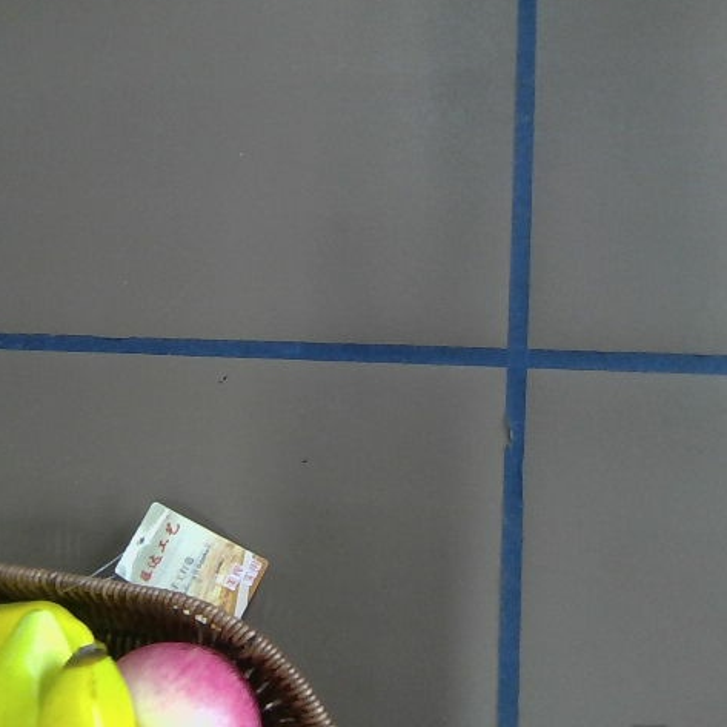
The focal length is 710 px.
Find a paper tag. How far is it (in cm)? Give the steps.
Pixel: (189, 560)
Edges: (132, 536), (251, 600)
Apparent span = √((251 − 132)² + (600 − 536)²) = 135 px
Real span ≈ 7.4 cm
Depth = focal length × real span ÷ apparent span = 710 × 7.4 ÷ 135 = 38.9 cm
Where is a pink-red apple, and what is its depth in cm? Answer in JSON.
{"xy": [186, 690], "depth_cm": 30.9}
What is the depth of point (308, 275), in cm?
39.8
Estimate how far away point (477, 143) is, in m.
0.39
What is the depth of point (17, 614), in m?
0.35
